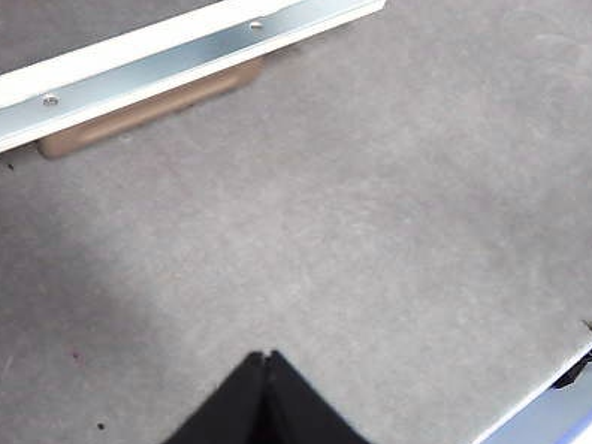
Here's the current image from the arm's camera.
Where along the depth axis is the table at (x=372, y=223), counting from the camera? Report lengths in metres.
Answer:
0.391
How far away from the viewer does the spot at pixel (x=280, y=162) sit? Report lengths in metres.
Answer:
0.397
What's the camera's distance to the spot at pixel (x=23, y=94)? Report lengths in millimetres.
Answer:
327
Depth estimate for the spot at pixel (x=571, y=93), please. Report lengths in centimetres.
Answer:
47.1
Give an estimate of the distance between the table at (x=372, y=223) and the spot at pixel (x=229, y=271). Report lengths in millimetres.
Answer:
89
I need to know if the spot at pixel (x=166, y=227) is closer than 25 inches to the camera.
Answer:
Yes
